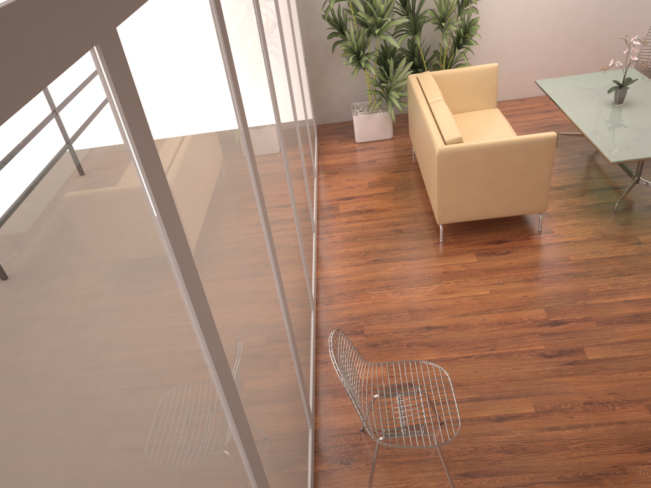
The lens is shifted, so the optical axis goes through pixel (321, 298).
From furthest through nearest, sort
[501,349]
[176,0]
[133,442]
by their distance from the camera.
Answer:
1. [501,349]
2. [176,0]
3. [133,442]

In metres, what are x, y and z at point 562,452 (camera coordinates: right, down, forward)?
(1.25, 0.80, 2.91)

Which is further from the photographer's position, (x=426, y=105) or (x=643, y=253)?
(x=426, y=105)

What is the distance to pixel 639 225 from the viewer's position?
437 cm

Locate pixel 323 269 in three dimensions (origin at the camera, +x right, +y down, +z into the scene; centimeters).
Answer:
(1, -23, 448)

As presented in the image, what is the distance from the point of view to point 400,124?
6538mm

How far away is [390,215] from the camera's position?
4.98 meters

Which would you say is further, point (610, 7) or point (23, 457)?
point (610, 7)

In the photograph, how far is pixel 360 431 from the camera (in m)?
3.18

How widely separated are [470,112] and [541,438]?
3.60 m

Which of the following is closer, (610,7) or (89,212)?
(89,212)

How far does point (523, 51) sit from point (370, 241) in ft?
11.2

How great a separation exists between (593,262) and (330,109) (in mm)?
3835

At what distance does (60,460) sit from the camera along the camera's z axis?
683 mm

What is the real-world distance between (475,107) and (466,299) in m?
2.52

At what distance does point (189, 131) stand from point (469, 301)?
9.63 feet

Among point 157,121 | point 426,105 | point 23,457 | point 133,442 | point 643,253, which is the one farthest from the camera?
point 426,105

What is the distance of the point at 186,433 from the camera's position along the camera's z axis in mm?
1131

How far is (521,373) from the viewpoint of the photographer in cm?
336

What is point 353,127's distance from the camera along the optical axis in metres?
6.67

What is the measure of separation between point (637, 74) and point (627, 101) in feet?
2.31

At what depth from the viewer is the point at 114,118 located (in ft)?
3.09

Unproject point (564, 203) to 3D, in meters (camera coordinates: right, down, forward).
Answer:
(2.07, -0.81, 4.76)
